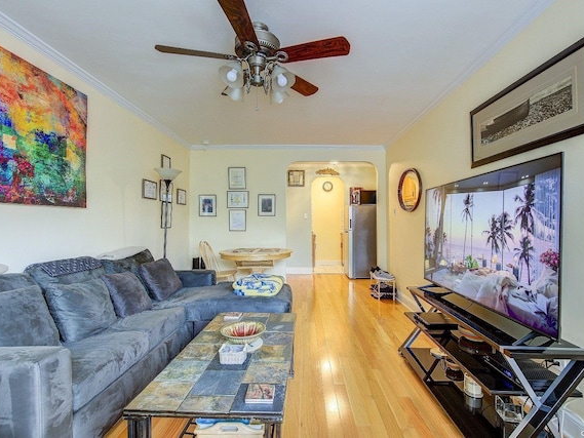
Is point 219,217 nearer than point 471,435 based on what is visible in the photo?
No

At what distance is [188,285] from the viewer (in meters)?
3.42

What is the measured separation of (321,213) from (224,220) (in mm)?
3185

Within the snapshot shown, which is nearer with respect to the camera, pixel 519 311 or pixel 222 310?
pixel 519 311

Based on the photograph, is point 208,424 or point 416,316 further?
point 416,316

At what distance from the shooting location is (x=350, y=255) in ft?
20.3

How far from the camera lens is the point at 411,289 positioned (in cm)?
251

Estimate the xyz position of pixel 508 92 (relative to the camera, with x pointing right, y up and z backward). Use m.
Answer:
(1.47, 0.86, -2.01)

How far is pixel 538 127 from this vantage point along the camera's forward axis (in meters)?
1.76

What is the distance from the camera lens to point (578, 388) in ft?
5.09

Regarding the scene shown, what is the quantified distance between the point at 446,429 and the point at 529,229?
119 centimetres

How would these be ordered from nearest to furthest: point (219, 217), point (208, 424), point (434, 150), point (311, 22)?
point (208, 424) → point (311, 22) → point (434, 150) → point (219, 217)

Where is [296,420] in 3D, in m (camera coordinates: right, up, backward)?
(0.03, -1.18, -1.77)

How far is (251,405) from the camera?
1.14 m

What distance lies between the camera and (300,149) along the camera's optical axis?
197 inches

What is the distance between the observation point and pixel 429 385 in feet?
6.65

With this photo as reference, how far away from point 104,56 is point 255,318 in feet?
7.65

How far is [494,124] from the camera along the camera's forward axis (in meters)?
2.18

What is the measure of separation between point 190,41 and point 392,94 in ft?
6.30

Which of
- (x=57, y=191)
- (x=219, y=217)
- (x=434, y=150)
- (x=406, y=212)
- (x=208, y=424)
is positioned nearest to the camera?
(x=208, y=424)

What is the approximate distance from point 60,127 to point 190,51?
55.4 inches

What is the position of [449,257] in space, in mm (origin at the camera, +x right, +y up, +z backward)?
(1176, -292, -2224)

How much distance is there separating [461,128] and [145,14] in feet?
8.51
